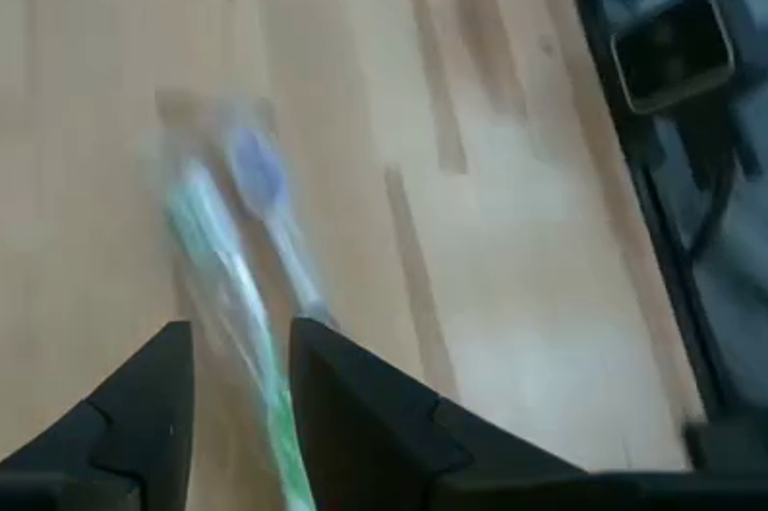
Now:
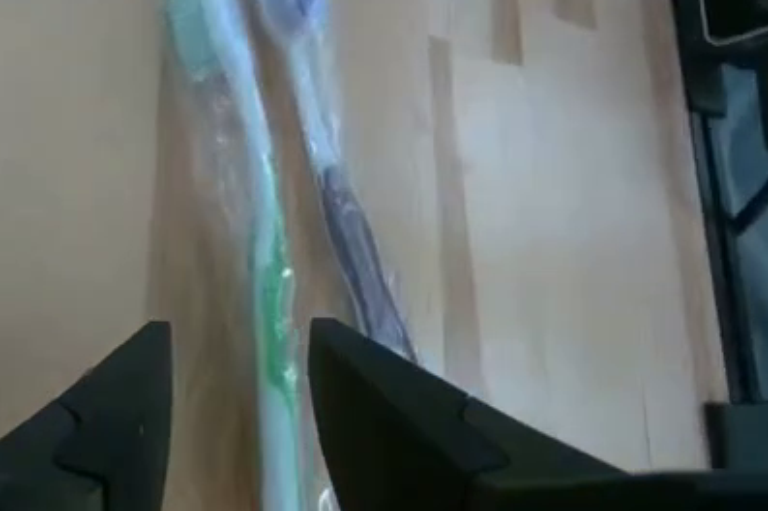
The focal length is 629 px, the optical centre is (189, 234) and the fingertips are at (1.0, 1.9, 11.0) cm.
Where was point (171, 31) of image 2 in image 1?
[175, 235]
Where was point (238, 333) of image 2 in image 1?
[262, 457]
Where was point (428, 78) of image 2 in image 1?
[387, 202]
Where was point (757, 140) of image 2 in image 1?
[690, 181]
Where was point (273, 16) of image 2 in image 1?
[251, 200]
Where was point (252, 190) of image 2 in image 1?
[254, 344]
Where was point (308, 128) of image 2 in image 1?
[293, 279]
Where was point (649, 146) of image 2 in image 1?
[595, 208]
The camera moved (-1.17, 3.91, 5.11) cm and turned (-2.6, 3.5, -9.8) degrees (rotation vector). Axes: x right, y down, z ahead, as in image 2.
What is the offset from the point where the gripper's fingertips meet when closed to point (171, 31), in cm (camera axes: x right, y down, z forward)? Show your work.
In image 1: (175, 235)
Lens distortion: small
Corrected for the turn = (175, 235) rotated by (2.6, -3.5, 9.8) degrees = (139, 201)
Parallax in y = 201 - 31 = 170 px
Pixels from centre = 201 - 234 = -33 px
Depth = (focal length · move down - pixels from centre · move ahead) / parallax = (629 · 3.91 - (-33) · 5.11) / 170 = (2459.39 - (-168.63)) / 170 = 2628.02 / 170 = 15.5 cm
Right of the camera = (x - centre x) · depth / focal length = (171 - 189) · 15.5 / 629 = -0.4 cm
Down from the camera = (y - centre y) · depth / focal length = (31 - 234) · 15.5 / 629 = -5.0 cm
Offset = (right, down, depth) - fingertips = (-0.4, -5.0, 15.5) - (1.0, 1.9, 11.0) = (-1.4, -6.9, 4.5) cm
Is that point where the fingertips would close? no
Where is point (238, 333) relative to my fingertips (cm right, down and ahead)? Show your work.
In image 1: (262, 457)
Lens distortion: small
Corrected for the turn = (262, 457) rotated by (2.6, -3.5, 9.8) degrees = (187, 430)
Parallax in y = 430 - 333 = 97 px
Pixels from centre = 430 - 234 = 196 px
Depth = (focal length · move down - pixels from centre · move ahead) / parallax = (629 · 3.91 - 196 · 5.11) / 97 = (2459.39 - 1001.56) / 97 = 1457.83 / 97 = 15.0 cm
Right of the camera = (x - centre x) · depth / focal length = (238 - 189) · 15.0 / 629 = 1.2 cm
Down from the camera = (y - centre y) · depth / focal length = (333 - 234) · 15.0 / 629 = 2.4 cm
Offset = (right, down, depth) - fingertips = (1.2, 2.4, 15.0) - (1.0, 1.9, 11.0) = (0.2, 0.5, 4.0) cm
Is that point where the fingertips would close? no
